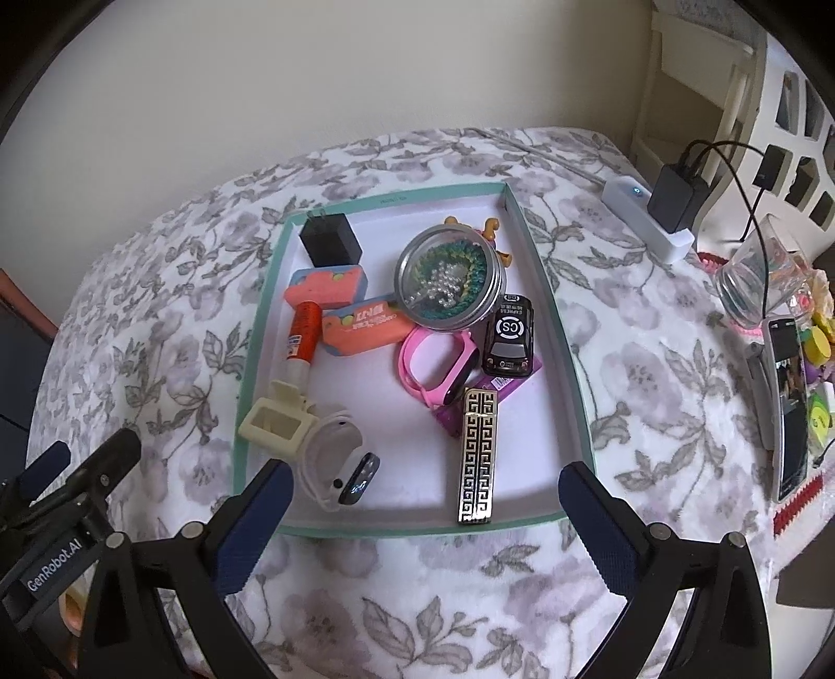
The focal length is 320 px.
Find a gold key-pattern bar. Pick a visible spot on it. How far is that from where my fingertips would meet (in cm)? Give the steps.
Where the fingertips would meet: pixel (426, 456), depth ≈ 12.9 cm
Gold key-pattern bar: pixel (479, 423), depth ≈ 18.4 cm
Forward = object depth − fingertip depth = 18.4 − 12.9 = 5.5 cm
Right of the fingertips ≈ 3.2 cm
Down from the fingertips ≈ -0.4 cm
Distance = √(forward² + right² + down²) = √(5.5² + 3.2² + (-0.4)²) = 6.4 cm
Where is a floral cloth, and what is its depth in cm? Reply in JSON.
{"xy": [149, 352], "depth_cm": 28.9}
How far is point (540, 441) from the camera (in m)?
0.20
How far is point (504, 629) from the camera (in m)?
0.15
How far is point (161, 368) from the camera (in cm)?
27.4
